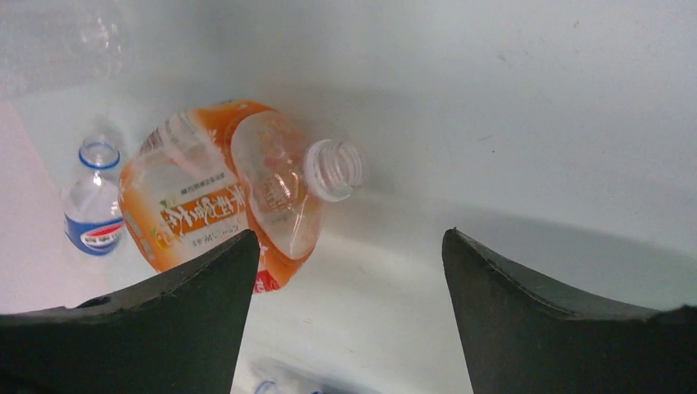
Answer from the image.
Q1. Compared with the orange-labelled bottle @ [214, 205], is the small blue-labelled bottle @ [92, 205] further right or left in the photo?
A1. left

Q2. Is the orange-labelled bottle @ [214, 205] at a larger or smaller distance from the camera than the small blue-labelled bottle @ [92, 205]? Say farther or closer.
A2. closer

